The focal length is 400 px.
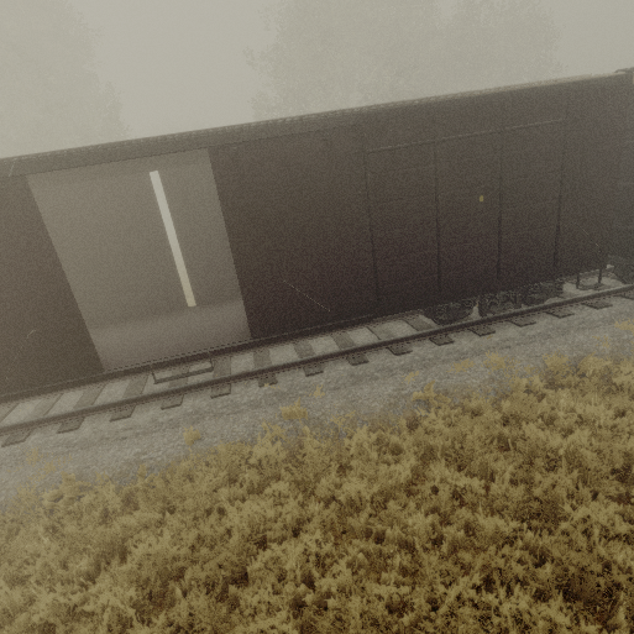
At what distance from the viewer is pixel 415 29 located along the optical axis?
1081 inches

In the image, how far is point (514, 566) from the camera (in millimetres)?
4005

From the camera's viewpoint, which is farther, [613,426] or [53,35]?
[53,35]

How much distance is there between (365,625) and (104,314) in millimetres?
9241

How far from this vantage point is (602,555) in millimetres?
4113

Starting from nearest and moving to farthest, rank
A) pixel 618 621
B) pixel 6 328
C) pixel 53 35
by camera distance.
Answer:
pixel 618 621 → pixel 6 328 → pixel 53 35

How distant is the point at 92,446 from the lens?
294 inches

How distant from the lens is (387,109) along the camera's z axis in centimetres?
695

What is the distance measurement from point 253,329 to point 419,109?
4.84m

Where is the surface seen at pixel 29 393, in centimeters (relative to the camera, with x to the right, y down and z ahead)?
(-513, 138, 695)

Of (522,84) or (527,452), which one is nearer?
(527,452)

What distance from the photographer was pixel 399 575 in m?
4.67

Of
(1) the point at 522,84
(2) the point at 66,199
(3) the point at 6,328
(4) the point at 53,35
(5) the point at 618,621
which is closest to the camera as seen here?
(5) the point at 618,621

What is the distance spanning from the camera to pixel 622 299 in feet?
32.7

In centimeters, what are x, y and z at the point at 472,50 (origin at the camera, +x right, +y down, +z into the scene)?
(979, -1667, 2626)

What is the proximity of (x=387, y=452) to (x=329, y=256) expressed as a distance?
3.66m

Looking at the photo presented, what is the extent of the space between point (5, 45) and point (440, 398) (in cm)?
2669

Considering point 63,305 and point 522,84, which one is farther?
point 522,84

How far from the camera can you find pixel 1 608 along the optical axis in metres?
4.54

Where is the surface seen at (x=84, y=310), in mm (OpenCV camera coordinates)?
(-5880, -124, 10027)

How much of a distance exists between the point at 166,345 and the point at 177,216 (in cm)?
355

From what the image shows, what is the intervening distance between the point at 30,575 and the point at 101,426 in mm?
2874

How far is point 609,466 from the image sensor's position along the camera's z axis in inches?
211
